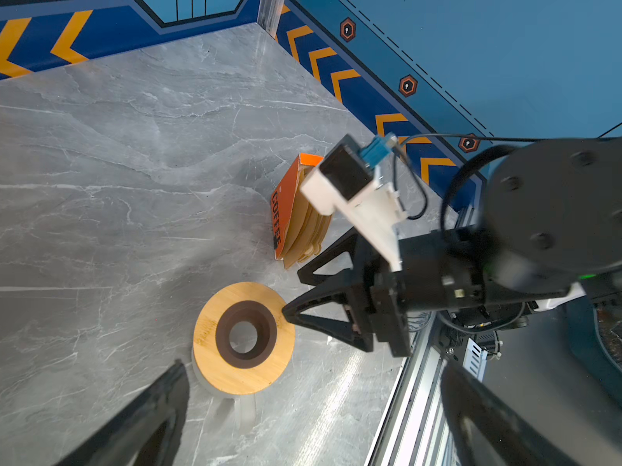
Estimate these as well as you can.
> Looking at this photo, what's the depth of the packet at 299,214 (cm)? Round it. Spell it out.
thirty-nine centimetres
> Estimate the camera's range to the spot at pixel 491,297. Give it in cm. Round it. Spell it out.
eighteen centimetres
> does the camera sit more than 30 centimetres from the spot at pixel 216,103
(yes/no)
yes
> Estimate depth: the spot at pixel 535,208. Give it in cm. Round it. Spell it out.
eleven centimetres
> Of the spot at pixel 442,265 and the spot at pixel 398,416, which sits deeper in the scene?
the spot at pixel 398,416
> So how far away from us is the spot at pixel 504,207 in this picture (cm)? Round it. Spell it out.
twelve centimetres
